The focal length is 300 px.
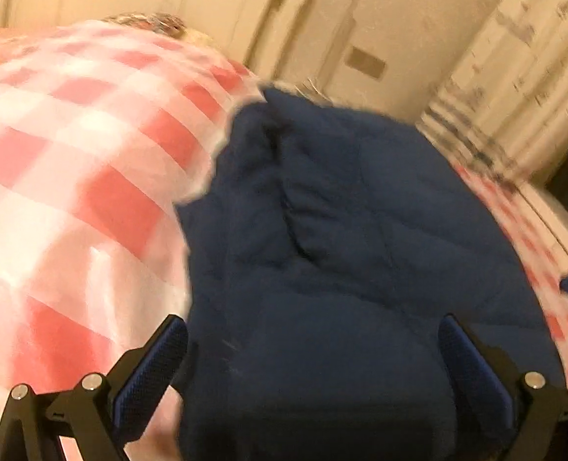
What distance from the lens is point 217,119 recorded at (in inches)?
13.29

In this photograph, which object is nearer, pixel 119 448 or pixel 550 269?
pixel 119 448

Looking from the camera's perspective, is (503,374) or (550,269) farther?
(550,269)

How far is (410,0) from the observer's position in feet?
2.956

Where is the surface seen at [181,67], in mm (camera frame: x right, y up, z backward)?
(-141, 217, -350)

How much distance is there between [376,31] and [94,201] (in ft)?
4.126

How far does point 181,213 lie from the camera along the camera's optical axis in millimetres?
209

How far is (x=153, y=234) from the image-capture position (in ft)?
0.612

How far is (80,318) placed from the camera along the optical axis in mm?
128

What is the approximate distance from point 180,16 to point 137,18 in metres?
0.247

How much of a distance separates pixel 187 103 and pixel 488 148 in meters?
0.957

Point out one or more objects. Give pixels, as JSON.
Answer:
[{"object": "navy quilted puffer jacket", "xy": [353, 292]}, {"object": "patterned curtain", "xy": [555, 41]}]

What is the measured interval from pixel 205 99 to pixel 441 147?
0.965 metres

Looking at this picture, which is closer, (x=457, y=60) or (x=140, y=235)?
(x=140, y=235)

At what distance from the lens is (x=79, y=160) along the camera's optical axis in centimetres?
17.9

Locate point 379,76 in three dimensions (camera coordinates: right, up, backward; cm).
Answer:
(39.7, 66.8, -114.2)

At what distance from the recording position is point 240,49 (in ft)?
3.353

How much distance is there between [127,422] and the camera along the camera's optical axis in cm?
6.2
